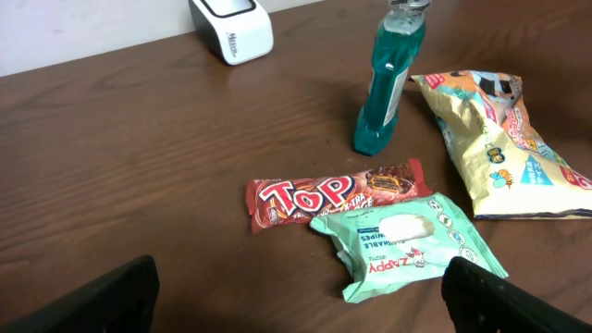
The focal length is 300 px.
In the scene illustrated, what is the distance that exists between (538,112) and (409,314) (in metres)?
0.336

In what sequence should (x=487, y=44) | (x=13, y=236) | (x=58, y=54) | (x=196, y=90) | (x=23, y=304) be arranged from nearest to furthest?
(x=23, y=304) < (x=13, y=236) < (x=196, y=90) < (x=58, y=54) < (x=487, y=44)

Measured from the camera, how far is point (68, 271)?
9.24 inches

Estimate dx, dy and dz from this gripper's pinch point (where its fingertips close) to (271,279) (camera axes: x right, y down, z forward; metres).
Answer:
(-0.020, 0.054, 0.139)

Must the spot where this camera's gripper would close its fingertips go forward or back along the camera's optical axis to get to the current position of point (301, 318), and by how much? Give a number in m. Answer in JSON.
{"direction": "forward", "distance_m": 0.121}

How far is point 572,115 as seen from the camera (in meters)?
0.383

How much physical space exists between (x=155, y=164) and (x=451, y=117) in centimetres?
31.9

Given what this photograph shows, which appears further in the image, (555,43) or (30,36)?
(555,43)

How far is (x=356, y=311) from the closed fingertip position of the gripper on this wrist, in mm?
150

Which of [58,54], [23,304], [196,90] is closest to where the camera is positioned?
[23,304]

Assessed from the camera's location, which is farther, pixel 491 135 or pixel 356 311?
pixel 491 135

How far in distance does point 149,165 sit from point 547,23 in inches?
29.53

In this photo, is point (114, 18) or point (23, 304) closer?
point (23, 304)

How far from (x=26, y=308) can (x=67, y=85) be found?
31.4cm

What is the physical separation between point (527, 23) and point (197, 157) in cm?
67.0

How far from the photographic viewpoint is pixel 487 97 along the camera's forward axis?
1.107 ft

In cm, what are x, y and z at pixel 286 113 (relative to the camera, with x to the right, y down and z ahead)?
(-1.4, -6.7, 37.5)

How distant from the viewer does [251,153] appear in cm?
32.7

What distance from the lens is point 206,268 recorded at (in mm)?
239

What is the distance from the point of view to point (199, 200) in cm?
28.4

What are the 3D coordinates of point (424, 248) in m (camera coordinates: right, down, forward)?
(0.091, 0.059, 0.217)

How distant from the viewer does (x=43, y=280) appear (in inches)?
9.03

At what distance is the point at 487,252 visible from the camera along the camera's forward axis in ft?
0.731

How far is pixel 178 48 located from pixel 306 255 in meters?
0.409

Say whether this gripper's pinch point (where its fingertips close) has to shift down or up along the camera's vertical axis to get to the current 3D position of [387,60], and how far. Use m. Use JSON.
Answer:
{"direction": "up", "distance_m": 0.123}

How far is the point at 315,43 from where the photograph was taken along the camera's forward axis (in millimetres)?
506

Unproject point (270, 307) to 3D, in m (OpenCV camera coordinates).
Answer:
(-0.020, 0.103, 0.221)
